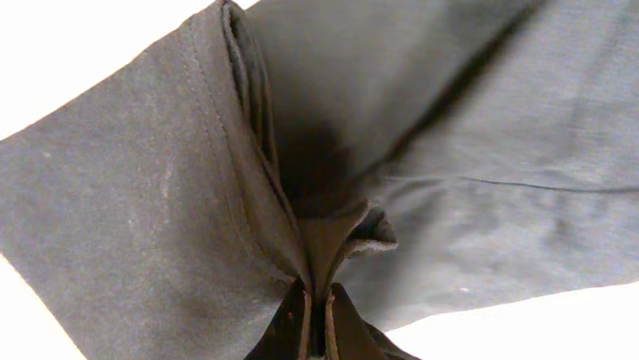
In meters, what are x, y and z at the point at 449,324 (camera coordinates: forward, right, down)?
(0.206, 0.083, 0.092)

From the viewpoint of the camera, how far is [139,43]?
6.43 inches

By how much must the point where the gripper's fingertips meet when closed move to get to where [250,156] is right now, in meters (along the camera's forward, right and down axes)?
(0.073, -0.036, -0.046)

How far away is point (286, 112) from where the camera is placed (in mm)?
164

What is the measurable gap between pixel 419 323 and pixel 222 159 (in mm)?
159

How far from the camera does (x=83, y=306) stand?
0.210 meters

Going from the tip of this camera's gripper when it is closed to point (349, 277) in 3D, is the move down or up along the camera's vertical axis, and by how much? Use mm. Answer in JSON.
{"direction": "down", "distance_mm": 23}

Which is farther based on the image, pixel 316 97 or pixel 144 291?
pixel 144 291

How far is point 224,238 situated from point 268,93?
86 mm

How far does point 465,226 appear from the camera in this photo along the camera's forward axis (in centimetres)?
17.6

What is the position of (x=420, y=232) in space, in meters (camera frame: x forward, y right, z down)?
(0.178, 0.055, 0.028)

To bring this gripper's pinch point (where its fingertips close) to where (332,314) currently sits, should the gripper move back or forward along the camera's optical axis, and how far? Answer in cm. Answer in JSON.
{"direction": "back", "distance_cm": 2.4}

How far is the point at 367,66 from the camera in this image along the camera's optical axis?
155 mm

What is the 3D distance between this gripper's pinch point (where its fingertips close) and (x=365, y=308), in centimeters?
11.8

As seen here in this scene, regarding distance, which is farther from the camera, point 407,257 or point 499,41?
point 407,257

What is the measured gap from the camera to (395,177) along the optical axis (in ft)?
0.560

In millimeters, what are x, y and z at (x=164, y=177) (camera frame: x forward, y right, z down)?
(179, -87, -2)

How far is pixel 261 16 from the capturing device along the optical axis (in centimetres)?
15.2

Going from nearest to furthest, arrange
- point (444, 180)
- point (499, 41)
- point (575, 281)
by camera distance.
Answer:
point (499, 41)
point (444, 180)
point (575, 281)

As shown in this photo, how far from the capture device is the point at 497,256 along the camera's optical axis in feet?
0.599

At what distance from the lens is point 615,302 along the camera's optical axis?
19.6 centimetres

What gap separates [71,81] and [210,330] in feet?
0.538

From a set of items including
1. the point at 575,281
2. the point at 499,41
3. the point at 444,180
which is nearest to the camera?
the point at 499,41

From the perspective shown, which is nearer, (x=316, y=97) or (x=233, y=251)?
(x=316, y=97)

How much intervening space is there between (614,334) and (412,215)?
0.533 ft

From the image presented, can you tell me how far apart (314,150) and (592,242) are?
16.2 cm

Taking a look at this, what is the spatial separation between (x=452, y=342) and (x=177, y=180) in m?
0.202
